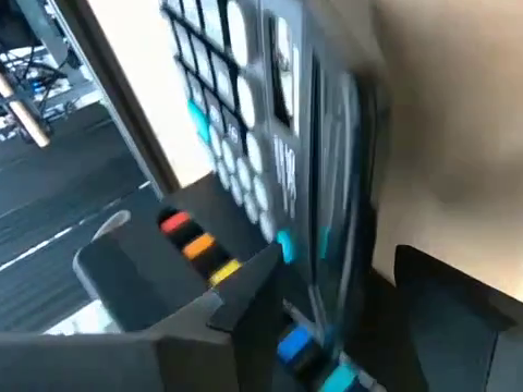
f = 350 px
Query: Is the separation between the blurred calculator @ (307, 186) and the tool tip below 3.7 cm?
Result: yep
